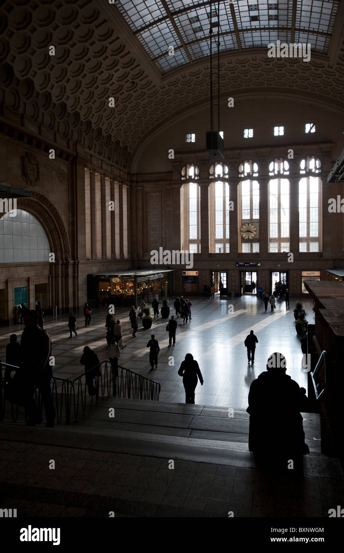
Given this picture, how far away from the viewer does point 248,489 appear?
3219mm

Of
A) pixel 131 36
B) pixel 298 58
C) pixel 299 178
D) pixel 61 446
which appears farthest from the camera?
pixel 299 178

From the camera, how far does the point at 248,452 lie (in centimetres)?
405

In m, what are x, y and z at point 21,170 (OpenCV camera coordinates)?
(-8.08, -5.70, 20.41)

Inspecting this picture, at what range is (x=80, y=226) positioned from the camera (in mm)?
25578

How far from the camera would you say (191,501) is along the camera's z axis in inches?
123

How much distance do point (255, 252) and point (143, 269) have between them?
10185mm

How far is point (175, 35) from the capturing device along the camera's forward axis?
26203 mm

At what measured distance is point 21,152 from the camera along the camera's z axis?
20.3 m

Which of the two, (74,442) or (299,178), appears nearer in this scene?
(74,442)

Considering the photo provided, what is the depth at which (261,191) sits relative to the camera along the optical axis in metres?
33.2

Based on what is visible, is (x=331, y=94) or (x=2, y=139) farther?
(x=331, y=94)

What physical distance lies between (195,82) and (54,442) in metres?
32.3

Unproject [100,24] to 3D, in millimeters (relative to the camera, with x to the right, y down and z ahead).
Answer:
(-3896, -13809, 20781)

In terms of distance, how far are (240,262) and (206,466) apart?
100ft

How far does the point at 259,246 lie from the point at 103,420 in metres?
29.0

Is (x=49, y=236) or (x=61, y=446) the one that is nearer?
(x=61, y=446)

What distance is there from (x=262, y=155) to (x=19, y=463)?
108ft

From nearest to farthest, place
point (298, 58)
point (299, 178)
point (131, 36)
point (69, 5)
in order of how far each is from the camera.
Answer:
point (69, 5) < point (131, 36) < point (298, 58) < point (299, 178)

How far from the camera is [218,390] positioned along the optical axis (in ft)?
33.3

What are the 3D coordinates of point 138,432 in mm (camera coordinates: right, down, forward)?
(-489, 2279, 5559)

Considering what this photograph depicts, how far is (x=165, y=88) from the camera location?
30.4m

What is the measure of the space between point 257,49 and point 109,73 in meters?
11.3
